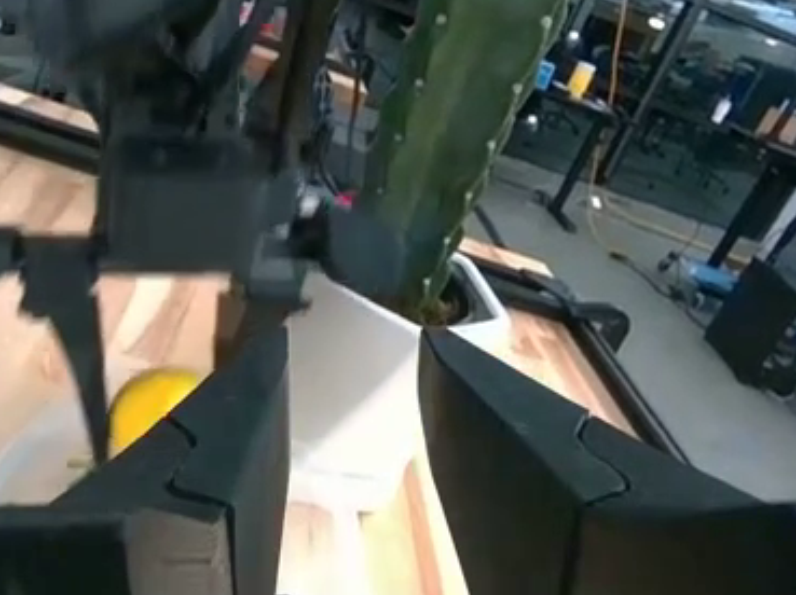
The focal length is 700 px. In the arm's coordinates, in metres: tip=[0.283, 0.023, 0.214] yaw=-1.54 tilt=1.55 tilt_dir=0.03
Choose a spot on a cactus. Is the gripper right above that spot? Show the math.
Cactus: pixel (482, 67)
Going straight down, the gripper lands: below the image
Error right in the image ~ 0.068 m
Error up in the image ~ 0.252 m
Image right, in the arm's axes = (cos(yaw), sin(yaw)) = (cos(-1.54), sin(-1.54)) = (0.031, -1.000)
Image up, in the arm's axes = (-sin(yaw), cos(yaw)) = (1.000, 0.031)
Move = error right * image right + error up * image up = 0.068 * (0.031, -1.000) + 0.252 * (1.000, 0.031) = (0.254, -0.060) m
Target = tip + move = (0.283, 0.023) + (0.254, -0.060) = (0.537, -0.037) m
Distance to move = sqrt(0.254**2 + (-0.060)**2) = 0.261 m
Lined up (within 0.02 m)? 0.261 >= 0.02, so no
